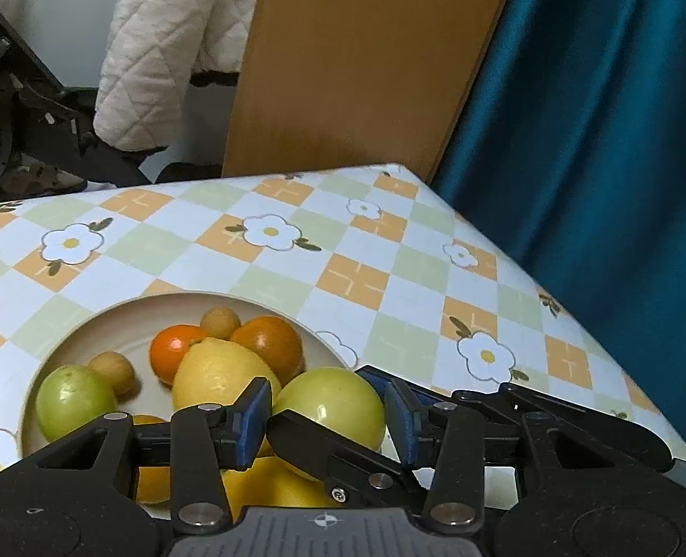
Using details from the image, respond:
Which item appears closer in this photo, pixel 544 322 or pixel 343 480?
pixel 343 480

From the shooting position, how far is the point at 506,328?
0.375 m

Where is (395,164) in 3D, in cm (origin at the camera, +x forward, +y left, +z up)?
(60.6, -7.7, 16.5)

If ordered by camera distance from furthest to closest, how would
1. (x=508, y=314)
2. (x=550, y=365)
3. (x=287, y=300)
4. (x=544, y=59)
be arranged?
(x=544, y=59) > (x=508, y=314) > (x=550, y=365) > (x=287, y=300)

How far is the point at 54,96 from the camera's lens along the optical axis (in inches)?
25.01

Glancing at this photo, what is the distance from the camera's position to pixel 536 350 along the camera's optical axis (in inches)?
14.31

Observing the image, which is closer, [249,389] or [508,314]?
[249,389]

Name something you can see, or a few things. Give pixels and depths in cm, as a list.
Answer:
- teal curtain [652,129]: 38.1 cm
- checked flower tablecloth [280,267]: 35.4 cm
- plate [68,347]: 20.7 cm
- lemon [223,378]: 18.7 cm
- green fruit [331,407]: 14.7 cm

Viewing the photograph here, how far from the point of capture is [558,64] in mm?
470

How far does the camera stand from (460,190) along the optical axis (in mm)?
614

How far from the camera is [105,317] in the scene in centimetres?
23.0

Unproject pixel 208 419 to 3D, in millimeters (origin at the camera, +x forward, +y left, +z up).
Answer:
(100, 34, -35)

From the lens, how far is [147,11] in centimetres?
53.0

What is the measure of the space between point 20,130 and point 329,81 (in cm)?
86.5

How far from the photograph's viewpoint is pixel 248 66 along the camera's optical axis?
1.685ft

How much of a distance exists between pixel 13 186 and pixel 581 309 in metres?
1.367

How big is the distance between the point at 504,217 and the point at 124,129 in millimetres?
631

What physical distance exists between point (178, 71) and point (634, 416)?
77.9cm
